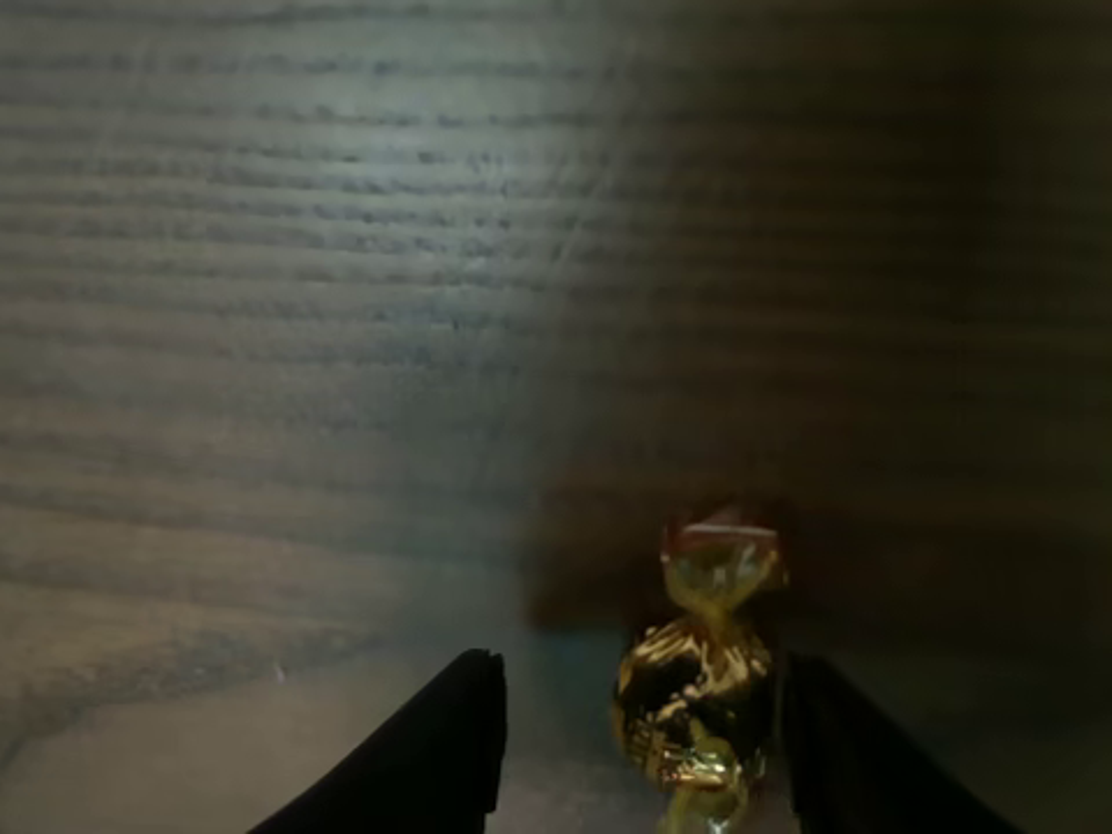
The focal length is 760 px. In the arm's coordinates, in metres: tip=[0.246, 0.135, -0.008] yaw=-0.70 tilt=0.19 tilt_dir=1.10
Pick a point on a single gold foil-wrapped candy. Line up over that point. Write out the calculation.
Single gold foil-wrapped candy: at (700, 682)
Where the gripper would land: (656, 657)
Gap right in the image ≈ 0.005 m
Gap up in the image ≈ 0.005 m (measured in the arm's xy plane; from this camera angle, the point appears below the landing spot)
Image right, in the arm's axes = (cos(yaw), sin(yaw)) = (cos(-0.70), sin(-0.70)) = (0.765, -0.644)
Image up, in the arm's axes = (-sin(yaw), cos(yaw)) = (0.644, 0.765)
Move = gap right * image right + gap up * image up = 0.005 * (0.765, -0.644) + 0.005 * (0.644, 0.765) = (0.007, 0.001) m
New position = tip + move = (0.246, 0.135) + (0.007, 0.001) = (0.253, 0.136) m
Length of the move = sqrt(0.007^2 + 0.001^2) = 0.007 m
Lined up to begin with (within 0.02 m)? 0.007 < 0.02, so yes
